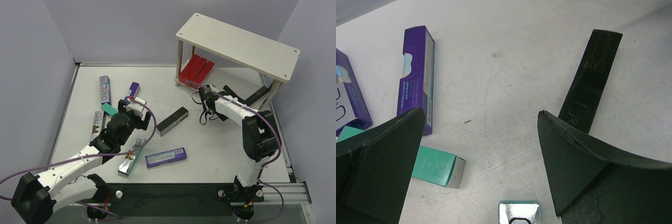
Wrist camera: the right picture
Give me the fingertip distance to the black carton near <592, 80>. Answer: I estimate 20.6 cm.
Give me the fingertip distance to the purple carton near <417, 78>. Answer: I estimate 22.7 cm.
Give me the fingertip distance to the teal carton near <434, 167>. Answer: I estimate 16.6 cm.
